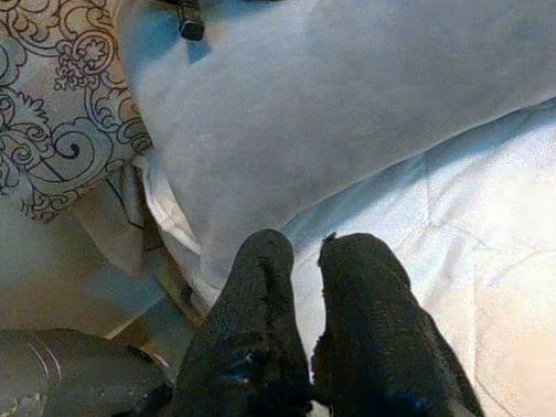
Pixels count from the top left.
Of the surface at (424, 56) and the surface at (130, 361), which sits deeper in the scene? surface at (130, 361)
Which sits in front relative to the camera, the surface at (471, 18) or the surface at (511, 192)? surface at (471, 18)
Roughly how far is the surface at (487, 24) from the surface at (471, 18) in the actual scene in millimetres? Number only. 10
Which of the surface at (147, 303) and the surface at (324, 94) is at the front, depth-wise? surface at (324, 94)
